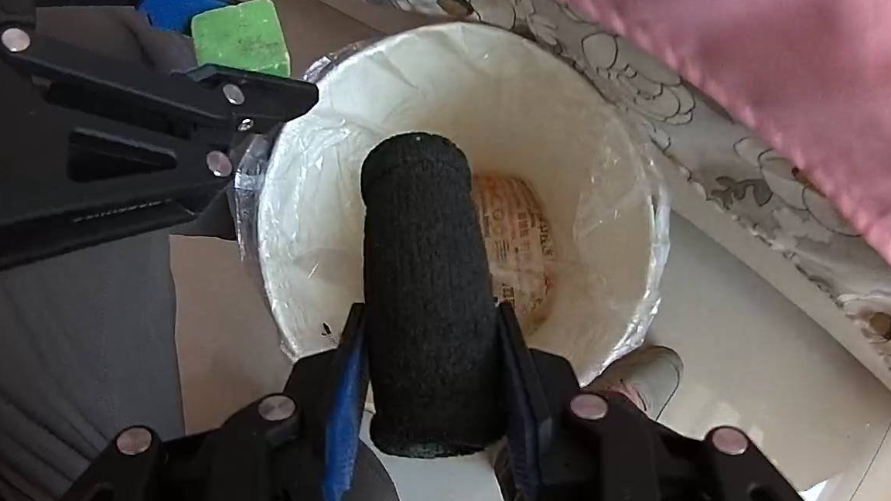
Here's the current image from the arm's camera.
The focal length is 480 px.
If a plate must go to the right of both the green block seen at [244, 38] and the black fabric tube in the image, which one must it go beside, the black fabric tube or the green block seen at [244, 38]?
the black fabric tube
Setting something down next to the green block seen at [244, 38] but not between the green block seen at [244, 38] and the black fabric tube, which side of the green block seen at [244, 38] should it go, right or left?
left
